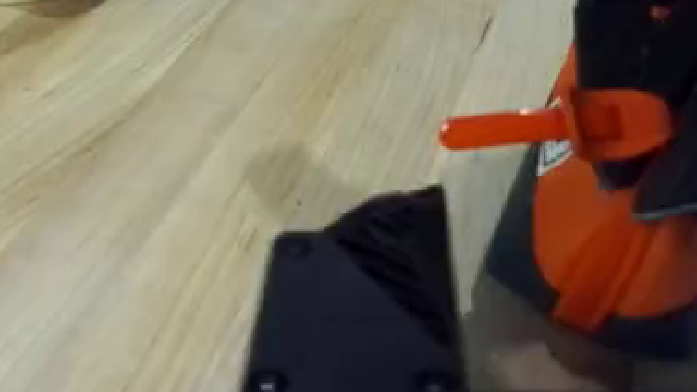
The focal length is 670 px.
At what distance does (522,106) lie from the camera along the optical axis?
0.312 meters

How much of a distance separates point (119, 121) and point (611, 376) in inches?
8.92

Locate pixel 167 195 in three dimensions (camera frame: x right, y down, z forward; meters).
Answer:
(-0.071, -0.001, 0.278)

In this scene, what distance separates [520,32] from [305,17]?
4.54 inches

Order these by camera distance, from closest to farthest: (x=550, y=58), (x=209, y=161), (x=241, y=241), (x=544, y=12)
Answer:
(x=241, y=241)
(x=209, y=161)
(x=550, y=58)
(x=544, y=12)

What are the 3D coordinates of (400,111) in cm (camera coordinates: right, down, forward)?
(2.4, -3.9, 30.9)

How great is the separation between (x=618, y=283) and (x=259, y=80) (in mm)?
195

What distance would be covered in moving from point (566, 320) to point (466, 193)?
73mm

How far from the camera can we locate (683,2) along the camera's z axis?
0.474 ft

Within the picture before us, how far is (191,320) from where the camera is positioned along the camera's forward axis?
24.0 centimetres

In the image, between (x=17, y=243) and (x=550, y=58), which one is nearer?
(x=17, y=243)

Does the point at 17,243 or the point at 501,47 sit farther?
the point at 501,47

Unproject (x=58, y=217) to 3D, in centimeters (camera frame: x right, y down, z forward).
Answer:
(-11.0, 0.8, 27.2)

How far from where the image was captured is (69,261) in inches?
10.14

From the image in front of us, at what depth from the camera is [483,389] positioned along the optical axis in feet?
0.722

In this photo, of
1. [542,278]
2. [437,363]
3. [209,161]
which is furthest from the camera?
[209,161]

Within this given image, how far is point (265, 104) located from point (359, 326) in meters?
0.191

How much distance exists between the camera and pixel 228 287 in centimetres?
24.9

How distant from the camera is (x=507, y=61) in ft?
1.097

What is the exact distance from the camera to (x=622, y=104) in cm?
15.4

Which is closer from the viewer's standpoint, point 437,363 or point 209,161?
point 437,363

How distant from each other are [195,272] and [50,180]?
3.08 inches

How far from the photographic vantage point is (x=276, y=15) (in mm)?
360
